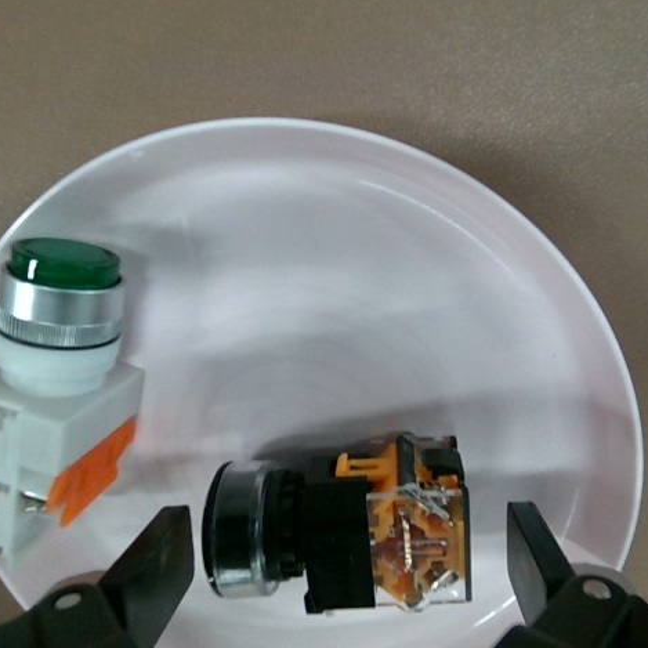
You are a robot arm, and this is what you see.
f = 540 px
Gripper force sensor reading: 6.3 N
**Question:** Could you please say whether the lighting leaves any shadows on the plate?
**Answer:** Yes, soft shadows are visible.

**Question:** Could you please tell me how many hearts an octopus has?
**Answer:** Three hearts.

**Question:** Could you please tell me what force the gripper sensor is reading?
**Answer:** The gripper force sensor reads 6.3 N.

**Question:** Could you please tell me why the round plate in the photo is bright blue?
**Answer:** It's white, not blue.

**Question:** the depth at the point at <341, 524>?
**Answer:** 132 mm

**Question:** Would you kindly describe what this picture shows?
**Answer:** Two push-button style electrical switches, one with a green cap and one with a black and orange body, rest on a white plate between two black gripper fingers.

